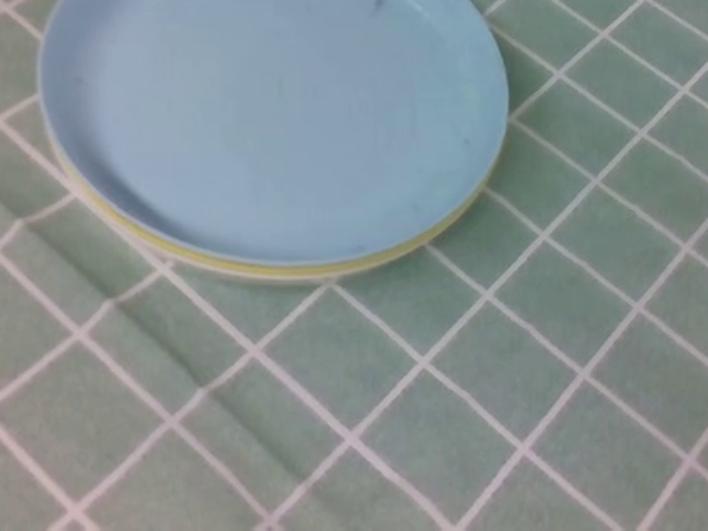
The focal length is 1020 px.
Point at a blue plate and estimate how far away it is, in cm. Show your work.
Pixel: (276, 92)
Edge pixels: (41, 94), (507, 94)
Apparent size = 507 - 41 = 466 px
Physical size ≈ 19.0 cm
Distance = focal length * physical size / apparent size = 1020 * 19.0 / 466 = 41.6 cm
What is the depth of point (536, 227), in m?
0.426
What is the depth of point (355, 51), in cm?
45.9
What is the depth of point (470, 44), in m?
0.464
